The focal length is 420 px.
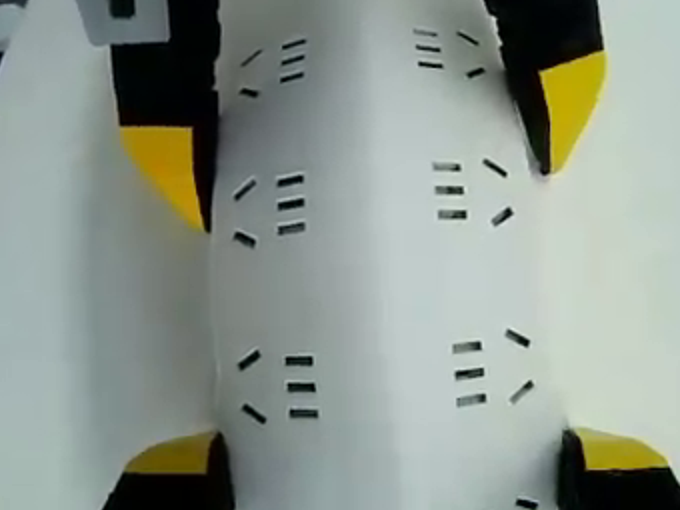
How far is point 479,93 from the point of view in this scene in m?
0.11

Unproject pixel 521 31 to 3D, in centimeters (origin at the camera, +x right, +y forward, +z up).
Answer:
(4.1, 8.4, 5.4)

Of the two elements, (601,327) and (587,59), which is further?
(601,327)

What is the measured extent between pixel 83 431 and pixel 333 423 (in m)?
0.11

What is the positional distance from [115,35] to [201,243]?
0.08 meters

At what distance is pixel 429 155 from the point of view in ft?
0.34

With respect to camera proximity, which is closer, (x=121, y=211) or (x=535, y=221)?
(x=535, y=221)

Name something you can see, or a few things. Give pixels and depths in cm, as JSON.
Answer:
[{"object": "strip", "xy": [379, 321], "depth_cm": 9.5}]

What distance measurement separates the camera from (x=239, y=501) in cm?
9.7

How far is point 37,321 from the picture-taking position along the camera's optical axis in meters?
0.14

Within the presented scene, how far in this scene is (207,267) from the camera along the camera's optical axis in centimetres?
13.6

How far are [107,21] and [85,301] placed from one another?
0.348ft

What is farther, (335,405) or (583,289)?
(583,289)

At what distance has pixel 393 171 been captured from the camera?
10.2 cm

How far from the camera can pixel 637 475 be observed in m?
0.06

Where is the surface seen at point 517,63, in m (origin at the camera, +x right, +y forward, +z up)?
(0.044, 0.094, 0.050)

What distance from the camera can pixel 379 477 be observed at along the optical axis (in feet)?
0.29

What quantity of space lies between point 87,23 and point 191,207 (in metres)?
0.06
